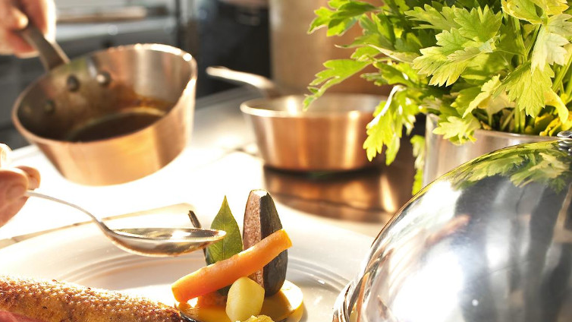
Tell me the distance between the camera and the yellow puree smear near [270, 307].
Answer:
Maybe 58.1 cm.
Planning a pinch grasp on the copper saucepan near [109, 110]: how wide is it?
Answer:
Just about 14.0 cm.
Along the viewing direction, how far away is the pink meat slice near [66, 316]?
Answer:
54.1 cm or so.
